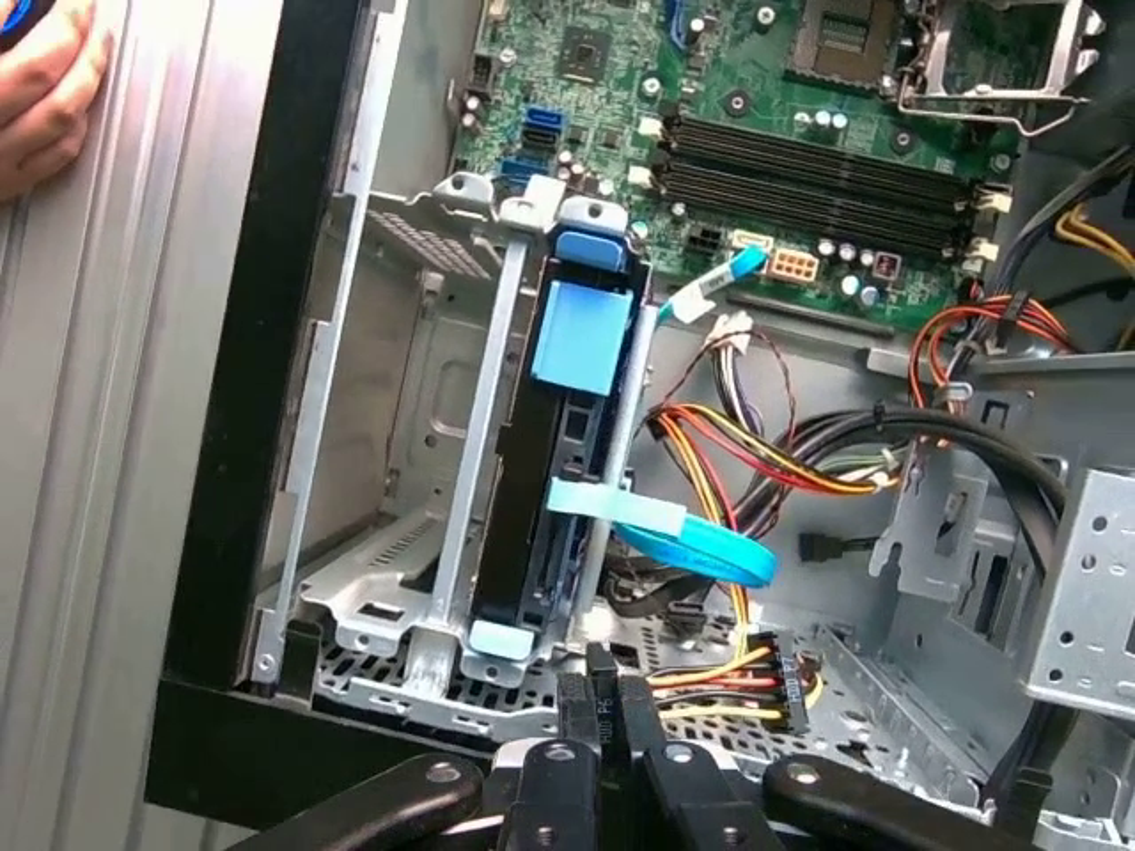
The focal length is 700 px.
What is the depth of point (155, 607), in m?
0.358
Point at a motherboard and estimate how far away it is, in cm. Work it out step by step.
Pixel: (742, 123)
Opposite edges: (454, 166), (1011, 166)
Size in pixels = 1011 - 454 = 557 px
Real size ~ 24.5 cm
Depth = focal length * real size / size in pixels = 700 * 24.5 / 557 = 30.8 cm
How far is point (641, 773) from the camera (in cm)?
10.9
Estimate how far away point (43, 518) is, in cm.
35.6
